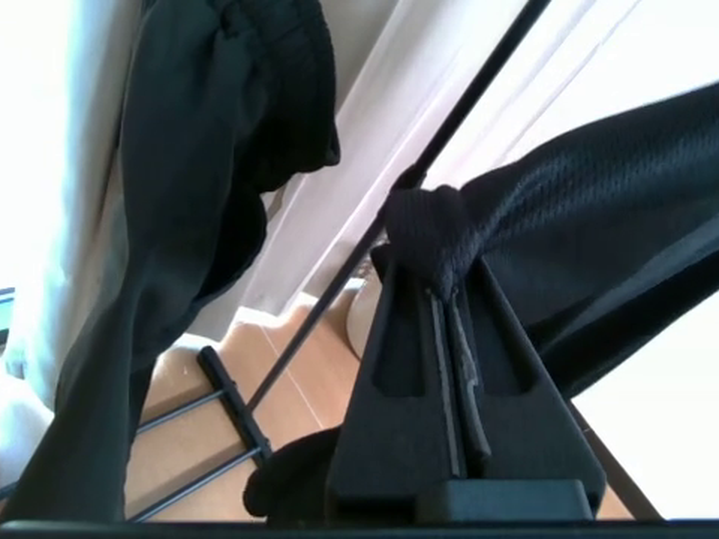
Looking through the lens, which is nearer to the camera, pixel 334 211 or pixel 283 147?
pixel 283 147

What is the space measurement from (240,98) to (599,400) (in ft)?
5.323

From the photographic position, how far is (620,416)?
1.455m

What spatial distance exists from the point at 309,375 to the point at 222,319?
288 mm

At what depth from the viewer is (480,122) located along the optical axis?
3.678 ft

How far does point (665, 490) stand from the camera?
1.407m

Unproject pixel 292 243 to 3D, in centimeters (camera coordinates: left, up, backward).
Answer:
(14.8, 6.0, -112.0)

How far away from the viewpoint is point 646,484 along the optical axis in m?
1.445

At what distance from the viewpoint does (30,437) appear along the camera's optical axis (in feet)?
3.159

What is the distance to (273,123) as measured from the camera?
0.226 metres

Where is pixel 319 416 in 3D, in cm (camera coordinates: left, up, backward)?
(9.9, -37.8, -125.9)

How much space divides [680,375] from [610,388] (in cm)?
22.5

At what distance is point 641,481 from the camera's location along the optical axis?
1454mm

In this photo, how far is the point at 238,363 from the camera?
125.4 centimetres

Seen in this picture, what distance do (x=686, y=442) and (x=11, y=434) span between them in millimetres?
1650

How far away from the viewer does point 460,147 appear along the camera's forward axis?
1.166 metres

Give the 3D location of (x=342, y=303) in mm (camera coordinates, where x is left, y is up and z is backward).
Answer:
(50, -105, -1541)

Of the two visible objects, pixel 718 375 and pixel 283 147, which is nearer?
pixel 283 147

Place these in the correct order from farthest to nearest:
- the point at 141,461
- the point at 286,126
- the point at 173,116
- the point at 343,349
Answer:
the point at 343,349
the point at 141,461
the point at 286,126
the point at 173,116

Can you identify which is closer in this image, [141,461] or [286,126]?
[286,126]

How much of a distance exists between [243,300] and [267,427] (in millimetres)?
316

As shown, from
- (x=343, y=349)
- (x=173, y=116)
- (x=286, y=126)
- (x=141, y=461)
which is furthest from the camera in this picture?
(x=343, y=349)

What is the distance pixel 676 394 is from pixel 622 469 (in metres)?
0.338
